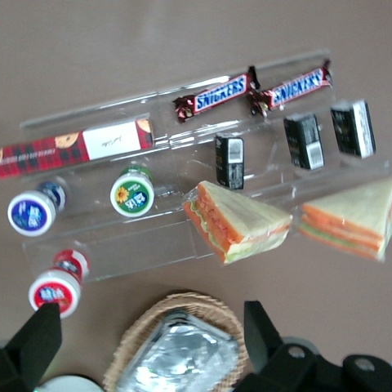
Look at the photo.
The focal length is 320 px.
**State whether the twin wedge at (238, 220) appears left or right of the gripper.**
right

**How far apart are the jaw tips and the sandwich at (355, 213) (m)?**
0.308 m

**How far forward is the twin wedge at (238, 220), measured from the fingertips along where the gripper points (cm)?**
18.9 cm

